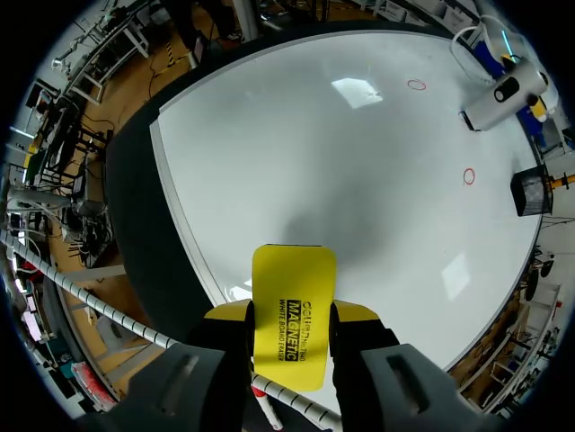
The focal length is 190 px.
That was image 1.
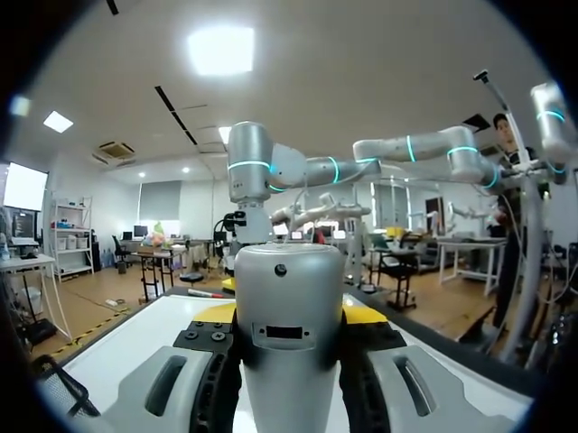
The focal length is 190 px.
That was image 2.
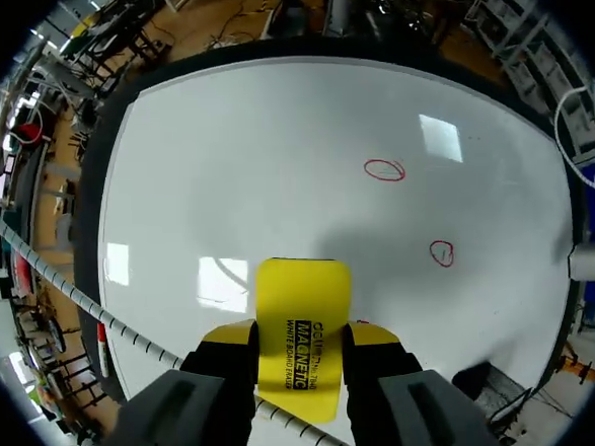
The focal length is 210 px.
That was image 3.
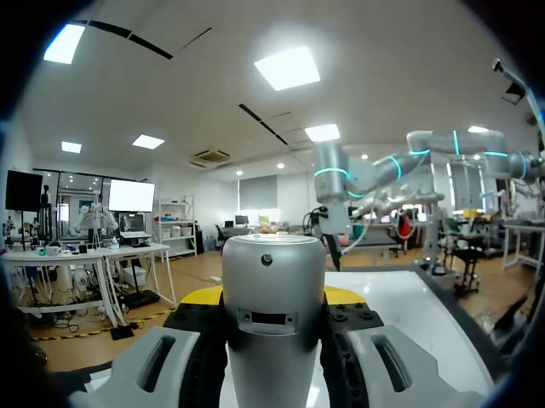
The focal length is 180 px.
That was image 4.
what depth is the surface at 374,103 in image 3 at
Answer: It's roughly 20.1 centimeters from the lens.
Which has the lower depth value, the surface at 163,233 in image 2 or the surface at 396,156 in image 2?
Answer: The surface at 396,156 in image 2 is the nearer one.
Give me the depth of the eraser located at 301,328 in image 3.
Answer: Roughly 9.2 centimeters.
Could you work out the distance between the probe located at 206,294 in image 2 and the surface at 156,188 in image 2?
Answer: approx 510.6 centimeters
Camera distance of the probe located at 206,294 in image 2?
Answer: 53.6 centimeters from the camera.
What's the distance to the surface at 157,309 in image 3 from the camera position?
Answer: Its depth is about 19.9 centimeters.
